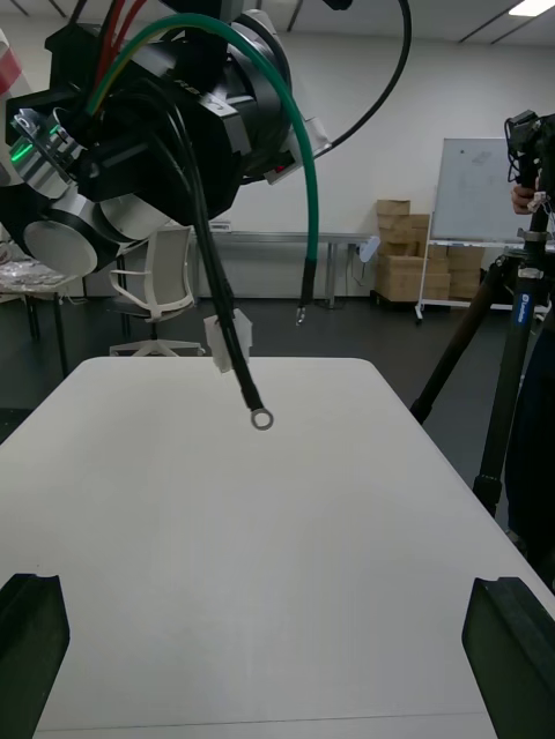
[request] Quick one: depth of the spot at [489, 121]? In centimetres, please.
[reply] Estimated at 477.4 cm.
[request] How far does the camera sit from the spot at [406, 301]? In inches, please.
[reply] Close to 192.7 in.
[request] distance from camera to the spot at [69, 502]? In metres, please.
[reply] Depth: 0.597 m.
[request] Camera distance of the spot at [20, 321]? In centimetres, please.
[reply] Close to 420.3 cm.
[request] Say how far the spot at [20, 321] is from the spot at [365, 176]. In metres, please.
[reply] Roughly 3.772 m in a straight line.
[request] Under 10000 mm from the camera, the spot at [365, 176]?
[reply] Yes.
